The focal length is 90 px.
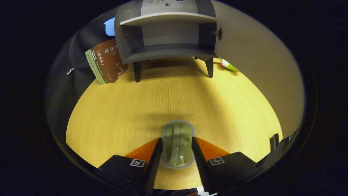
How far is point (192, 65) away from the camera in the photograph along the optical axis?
1.412 ft

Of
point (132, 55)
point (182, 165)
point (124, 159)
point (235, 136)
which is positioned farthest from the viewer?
point (132, 55)

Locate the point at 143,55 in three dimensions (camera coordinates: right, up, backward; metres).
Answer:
(-0.124, 0.199, -0.275)

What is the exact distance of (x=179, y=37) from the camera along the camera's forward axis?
40.1 centimetres

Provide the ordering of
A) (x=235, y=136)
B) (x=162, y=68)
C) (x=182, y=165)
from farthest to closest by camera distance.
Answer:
(x=162, y=68)
(x=235, y=136)
(x=182, y=165)

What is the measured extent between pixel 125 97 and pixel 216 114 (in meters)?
0.31

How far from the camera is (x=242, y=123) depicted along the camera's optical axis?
201 mm

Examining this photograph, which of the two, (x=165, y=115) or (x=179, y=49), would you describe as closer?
(x=165, y=115)

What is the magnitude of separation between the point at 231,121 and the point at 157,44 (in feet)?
1.91

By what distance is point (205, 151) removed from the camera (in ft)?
0.30

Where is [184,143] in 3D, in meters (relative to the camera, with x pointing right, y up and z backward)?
(0.016, -0.087, -0.148)

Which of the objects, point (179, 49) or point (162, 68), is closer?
point (179, 49)

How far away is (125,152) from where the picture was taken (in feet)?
0.51

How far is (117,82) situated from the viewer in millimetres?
360

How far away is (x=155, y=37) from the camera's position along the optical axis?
38.9cm

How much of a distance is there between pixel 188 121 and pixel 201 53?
0.26 meters

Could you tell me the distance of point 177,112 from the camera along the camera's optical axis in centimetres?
24.0

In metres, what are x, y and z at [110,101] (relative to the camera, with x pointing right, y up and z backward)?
(-0.254, 0.001, -0.277)

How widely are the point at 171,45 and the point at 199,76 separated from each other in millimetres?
245

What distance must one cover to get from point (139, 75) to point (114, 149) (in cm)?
32.8

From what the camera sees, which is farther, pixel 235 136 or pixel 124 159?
pixel 235 136

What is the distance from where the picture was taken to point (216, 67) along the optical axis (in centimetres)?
41.7

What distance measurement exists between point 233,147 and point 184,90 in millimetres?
252
